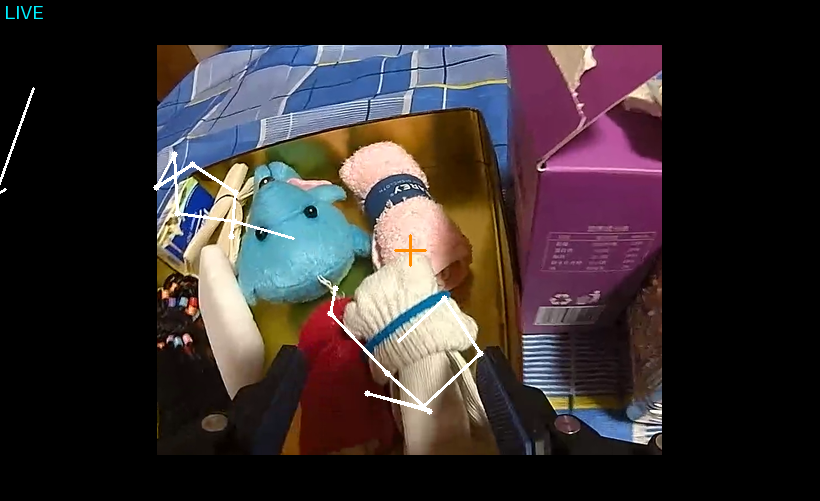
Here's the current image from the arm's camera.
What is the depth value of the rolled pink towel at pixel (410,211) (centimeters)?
20.6cm
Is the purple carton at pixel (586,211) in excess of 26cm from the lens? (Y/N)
N
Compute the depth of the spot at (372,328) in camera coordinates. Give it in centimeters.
16.5cm
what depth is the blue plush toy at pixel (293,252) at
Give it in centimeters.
19.0cm
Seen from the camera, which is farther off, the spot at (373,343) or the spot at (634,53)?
the spot at (373,343)
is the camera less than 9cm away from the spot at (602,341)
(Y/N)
N
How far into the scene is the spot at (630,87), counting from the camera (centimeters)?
7.6cm
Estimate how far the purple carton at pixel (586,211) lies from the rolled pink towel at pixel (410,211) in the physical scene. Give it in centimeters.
11.4cm
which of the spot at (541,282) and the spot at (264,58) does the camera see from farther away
the spot at (264,58)
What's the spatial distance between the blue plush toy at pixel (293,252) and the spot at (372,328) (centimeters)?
6.3cm
